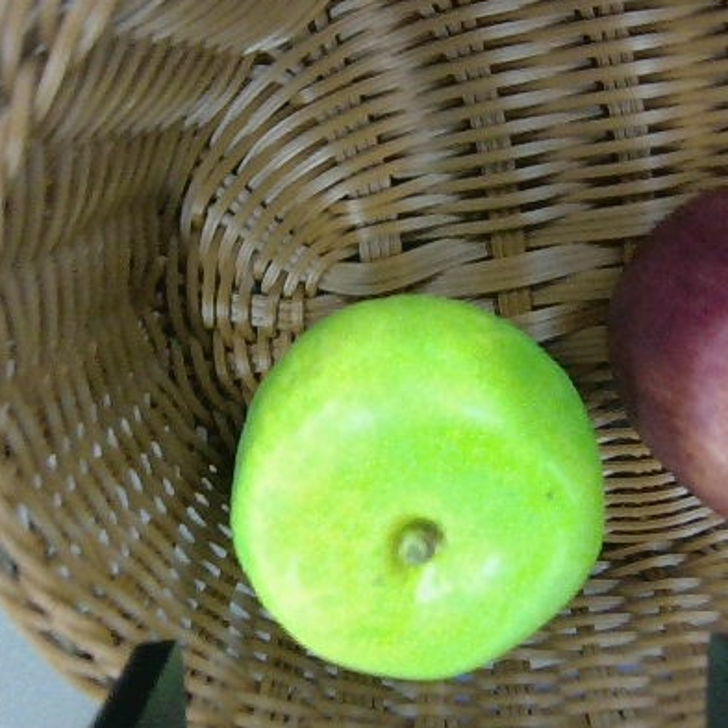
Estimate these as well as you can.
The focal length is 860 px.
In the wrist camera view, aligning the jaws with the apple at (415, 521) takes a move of 0.1 inches left and 0.8 inches up.
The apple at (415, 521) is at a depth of 7.0 inches.
